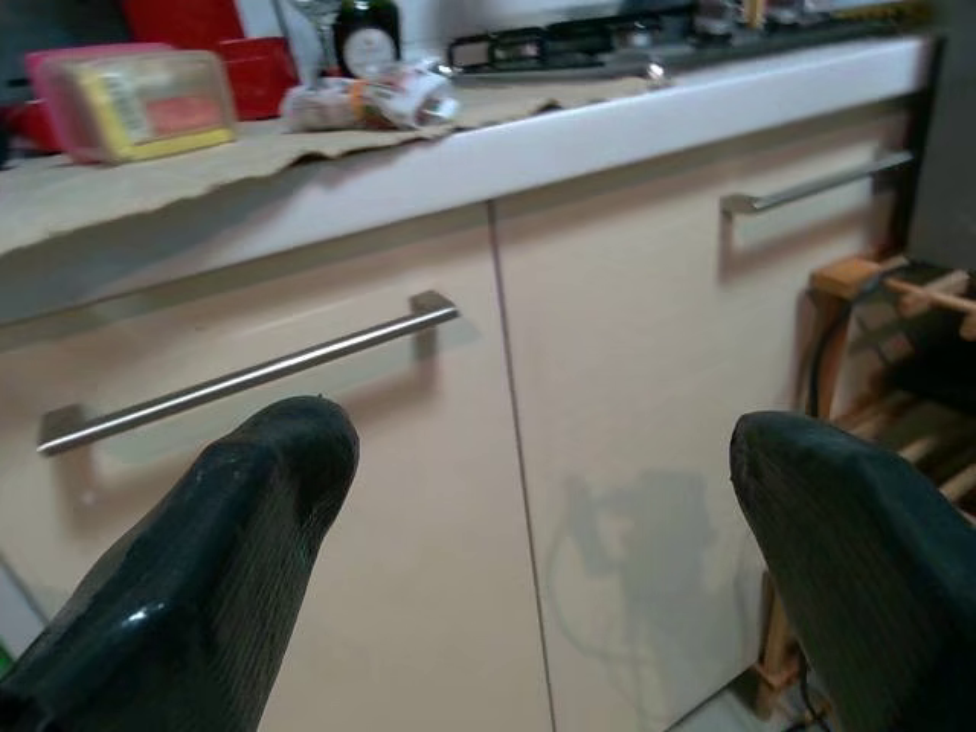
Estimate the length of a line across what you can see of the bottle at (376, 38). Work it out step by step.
True span: about 7.6 cm
Opposite edges: (334, 38), (400, 38)
Span in pixels = 400 - 334 = 66 px
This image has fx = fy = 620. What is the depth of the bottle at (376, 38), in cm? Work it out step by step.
Depth = focal length * true span / span in pixels = 620 * 7.6 / 66 = 71.4 cm
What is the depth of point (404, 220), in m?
0.32
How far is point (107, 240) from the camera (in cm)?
24.3
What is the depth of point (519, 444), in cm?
43.2
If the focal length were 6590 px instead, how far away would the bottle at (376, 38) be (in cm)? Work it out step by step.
Depth = focal length * true span / span in pixels = 6590 * 7.6 / 66 = 758.8 cm
